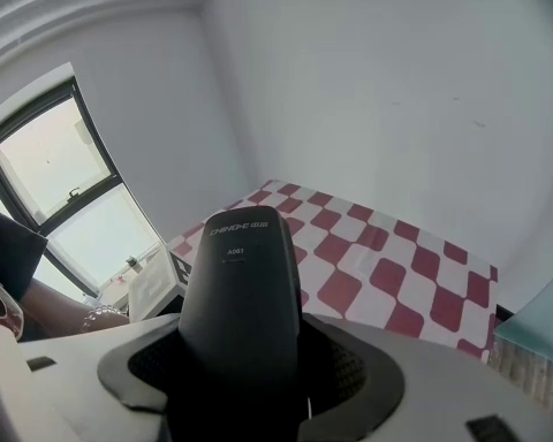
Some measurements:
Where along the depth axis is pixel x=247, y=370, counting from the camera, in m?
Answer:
0.061
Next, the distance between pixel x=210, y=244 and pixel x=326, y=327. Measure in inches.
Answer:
3.2
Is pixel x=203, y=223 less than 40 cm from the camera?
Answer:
no
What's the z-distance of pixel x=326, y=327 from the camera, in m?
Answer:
0.082
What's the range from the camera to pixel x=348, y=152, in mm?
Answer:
973
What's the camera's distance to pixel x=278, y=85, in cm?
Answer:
96.4
